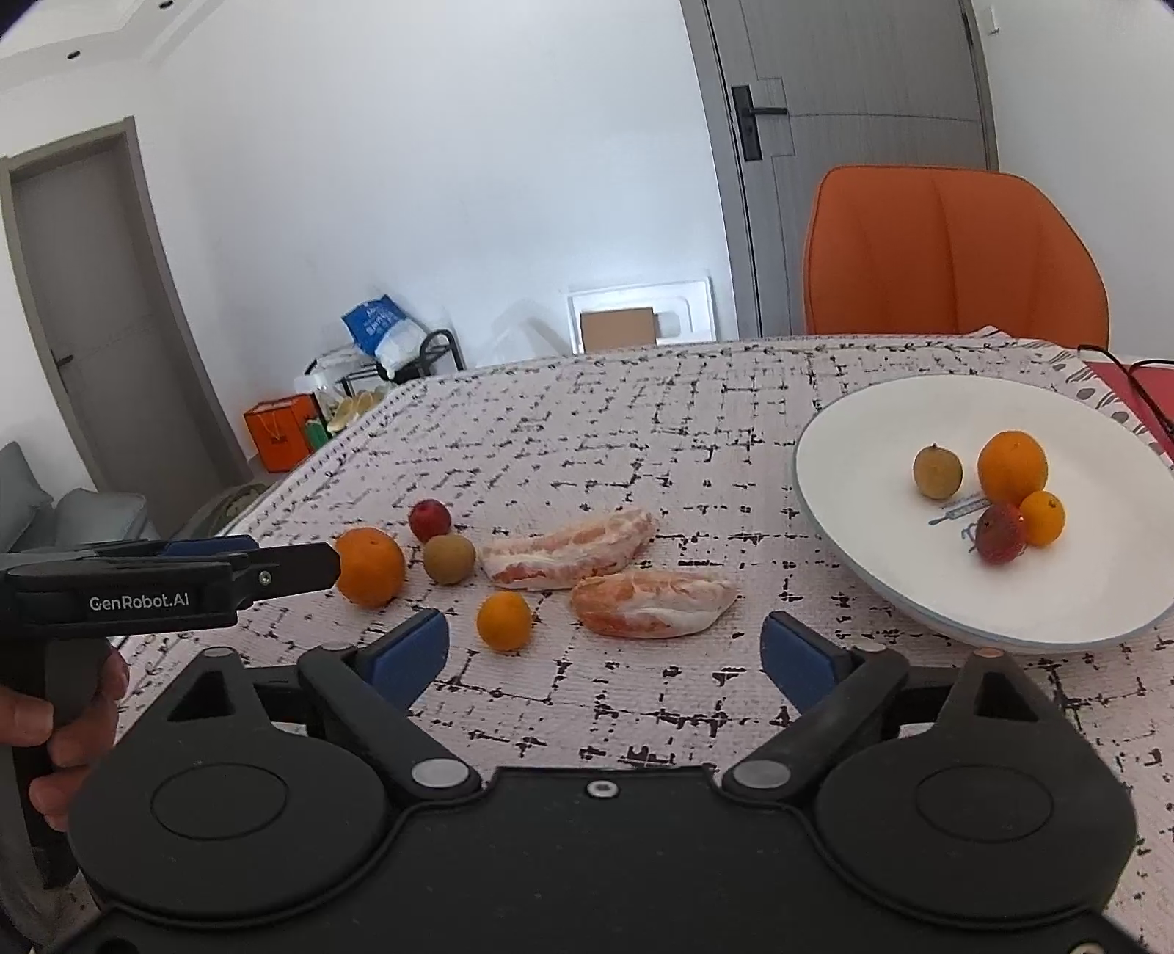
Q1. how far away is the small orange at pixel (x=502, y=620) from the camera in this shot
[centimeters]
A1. Approximately 21.8 centimeters.

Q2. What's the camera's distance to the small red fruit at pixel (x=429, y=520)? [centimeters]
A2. The small red fruit at pixel (x=429, y=520) sits about 28.8 centimeters away.

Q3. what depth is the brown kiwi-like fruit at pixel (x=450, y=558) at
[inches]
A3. It's about 10.3 inches away.

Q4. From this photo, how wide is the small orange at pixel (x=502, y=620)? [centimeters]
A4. It measures about 2.4 centimeters.

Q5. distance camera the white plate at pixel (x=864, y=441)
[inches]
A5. Around 10.3 inches.

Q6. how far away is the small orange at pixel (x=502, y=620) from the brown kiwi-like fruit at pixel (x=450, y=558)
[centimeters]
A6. Close to 5.9 centimeters.

